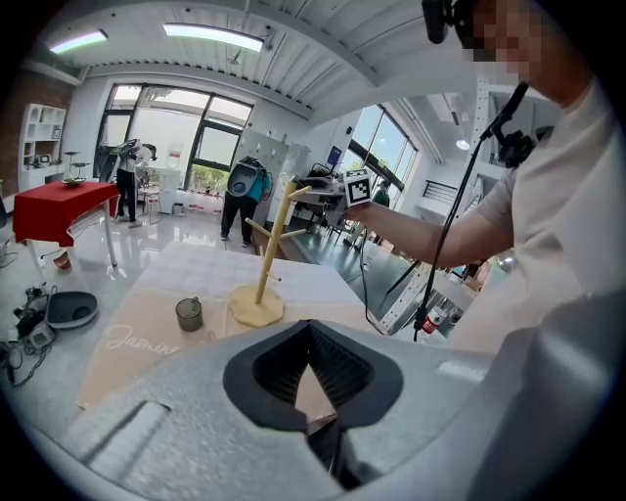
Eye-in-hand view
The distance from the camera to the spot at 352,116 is 2.99 m.
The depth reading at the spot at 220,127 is 2.32 m.
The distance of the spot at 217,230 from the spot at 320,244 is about 1.91 m.
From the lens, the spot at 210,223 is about 2.43 m away.
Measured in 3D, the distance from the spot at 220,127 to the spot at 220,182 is 1.22 m.
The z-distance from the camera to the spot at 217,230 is 2.31 m.
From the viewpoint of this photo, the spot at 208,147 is 2.41 m away.
